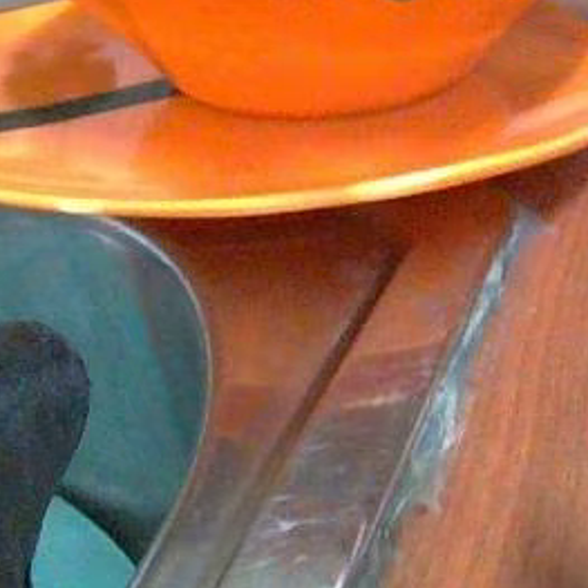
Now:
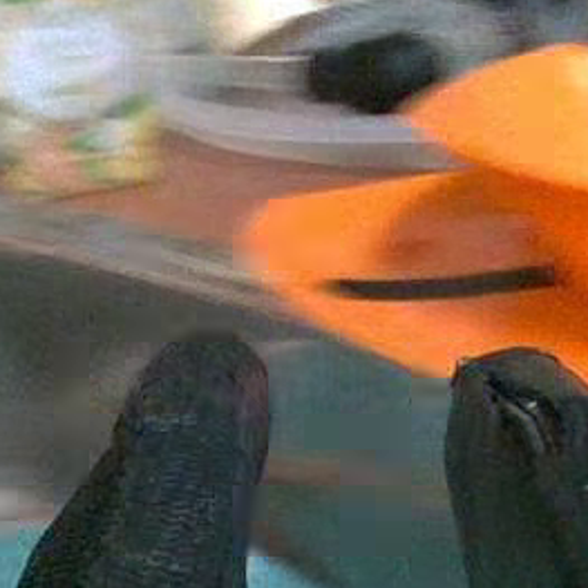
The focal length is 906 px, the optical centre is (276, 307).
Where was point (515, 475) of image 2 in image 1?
on the gripper
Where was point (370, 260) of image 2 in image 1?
out of view
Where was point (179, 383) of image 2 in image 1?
on the gripper
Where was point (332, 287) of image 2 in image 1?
out of view
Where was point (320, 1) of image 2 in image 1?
out of view
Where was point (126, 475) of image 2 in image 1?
on the gripper
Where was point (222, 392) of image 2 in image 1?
on the gripper
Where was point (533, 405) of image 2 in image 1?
on the gripper
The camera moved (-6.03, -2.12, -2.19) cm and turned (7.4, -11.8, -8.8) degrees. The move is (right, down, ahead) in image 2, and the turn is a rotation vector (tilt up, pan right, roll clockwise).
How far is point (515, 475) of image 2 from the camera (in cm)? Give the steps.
Same point in image 1: it moves with the camera, so can't triangulate
Depth ≈ 8.0 cm
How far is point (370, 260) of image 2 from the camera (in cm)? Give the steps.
Same point in image 1: out of view, so can't triangulate
Depth ≈ 32.7 cm
